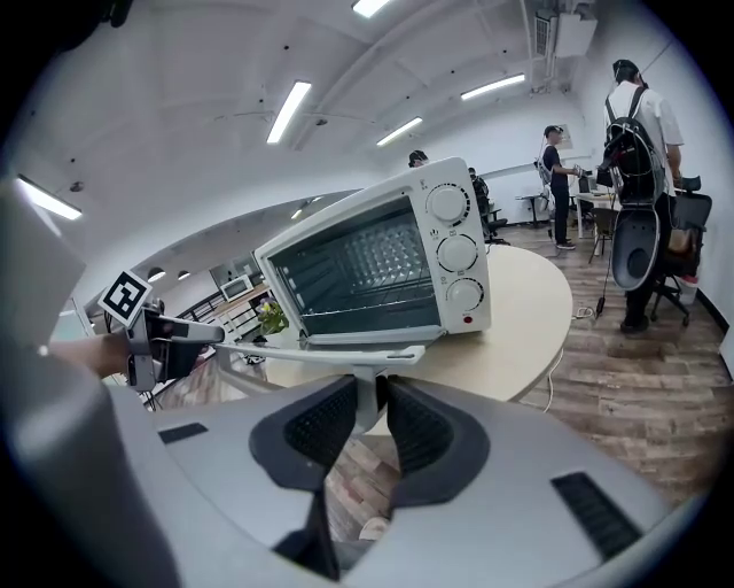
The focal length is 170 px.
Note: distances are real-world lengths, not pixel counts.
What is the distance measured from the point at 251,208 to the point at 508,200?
5.800 metres

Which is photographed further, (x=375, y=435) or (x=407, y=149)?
(x=407, y=149)

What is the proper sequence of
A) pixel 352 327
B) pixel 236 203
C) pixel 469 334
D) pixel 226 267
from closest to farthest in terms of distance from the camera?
pixel 469 334, pixel 352 327, pixel 236 203, pixel 226 267

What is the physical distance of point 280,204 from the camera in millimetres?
3250

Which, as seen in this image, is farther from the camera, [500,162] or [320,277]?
[500,162]

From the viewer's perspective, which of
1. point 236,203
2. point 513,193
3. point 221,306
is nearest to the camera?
point 221,306

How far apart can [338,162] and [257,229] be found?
2.900 metres

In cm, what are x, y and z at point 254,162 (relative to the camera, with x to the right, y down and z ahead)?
(-239.4, -262.9, 264.8)

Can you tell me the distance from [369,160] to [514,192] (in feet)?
13.611

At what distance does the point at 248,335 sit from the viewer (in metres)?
2.902

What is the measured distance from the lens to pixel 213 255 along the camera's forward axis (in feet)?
11.655

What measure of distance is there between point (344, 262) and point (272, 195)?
3.718 meters

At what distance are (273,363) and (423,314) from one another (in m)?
0.404

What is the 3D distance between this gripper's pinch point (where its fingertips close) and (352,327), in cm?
25.9

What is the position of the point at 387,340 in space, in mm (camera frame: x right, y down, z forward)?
(29, 92, 316)

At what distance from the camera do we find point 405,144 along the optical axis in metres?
4.010

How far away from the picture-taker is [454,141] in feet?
10.851

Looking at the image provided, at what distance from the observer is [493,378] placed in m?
0.187

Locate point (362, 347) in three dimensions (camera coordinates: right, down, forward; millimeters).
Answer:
(-18, 118, 357)

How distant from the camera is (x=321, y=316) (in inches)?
14.98

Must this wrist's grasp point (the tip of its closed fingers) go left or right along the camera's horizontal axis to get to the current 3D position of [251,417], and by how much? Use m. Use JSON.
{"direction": "left", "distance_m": 0.041}

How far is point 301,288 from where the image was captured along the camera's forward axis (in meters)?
0.420

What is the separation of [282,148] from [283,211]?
1936mm

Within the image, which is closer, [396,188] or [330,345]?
[396,188]

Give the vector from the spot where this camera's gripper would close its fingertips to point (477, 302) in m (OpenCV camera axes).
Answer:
(0.157, -0.037, 0.117)

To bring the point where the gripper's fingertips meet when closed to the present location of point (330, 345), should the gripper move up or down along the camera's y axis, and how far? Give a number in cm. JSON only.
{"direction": "down", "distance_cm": 7.5}

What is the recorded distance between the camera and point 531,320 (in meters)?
0.239
